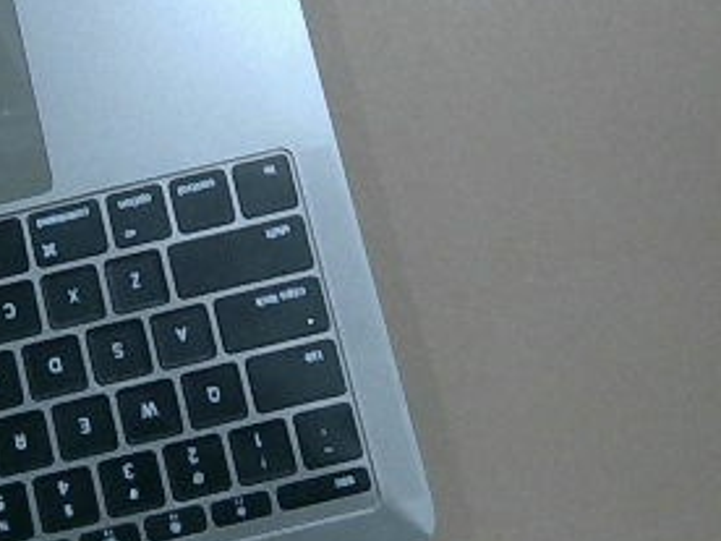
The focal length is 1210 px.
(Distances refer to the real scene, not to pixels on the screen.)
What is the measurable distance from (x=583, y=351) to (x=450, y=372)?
0.039 metres

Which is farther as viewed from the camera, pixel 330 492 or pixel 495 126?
pixel 495 126

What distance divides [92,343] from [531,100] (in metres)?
0.149

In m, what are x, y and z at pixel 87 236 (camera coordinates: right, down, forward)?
(-0.079, -0.010, 0.344)

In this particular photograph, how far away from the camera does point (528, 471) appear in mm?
354

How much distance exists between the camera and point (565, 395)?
35.8 centimetres

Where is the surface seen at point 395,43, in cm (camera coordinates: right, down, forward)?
(1.0, -6.9, 37.0)

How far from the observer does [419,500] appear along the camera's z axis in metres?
0.341

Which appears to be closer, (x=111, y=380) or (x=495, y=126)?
(x=111, y=380)

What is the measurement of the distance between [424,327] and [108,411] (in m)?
0.095

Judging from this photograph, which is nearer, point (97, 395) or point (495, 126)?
point (97, 395)

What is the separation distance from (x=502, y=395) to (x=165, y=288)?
10.2 centimetres

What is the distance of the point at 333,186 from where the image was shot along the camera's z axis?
0.353 metres

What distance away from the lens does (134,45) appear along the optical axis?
1.164 feet

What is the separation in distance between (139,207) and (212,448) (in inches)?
2.85

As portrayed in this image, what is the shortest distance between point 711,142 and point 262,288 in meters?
0.140

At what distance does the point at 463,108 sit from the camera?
1.210 feet

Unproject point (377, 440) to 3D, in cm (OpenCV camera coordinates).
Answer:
(0.4, 4.8, 34.3)

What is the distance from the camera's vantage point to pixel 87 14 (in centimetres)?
35.5

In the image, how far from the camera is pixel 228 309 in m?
0.344

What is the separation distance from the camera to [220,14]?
359 mm
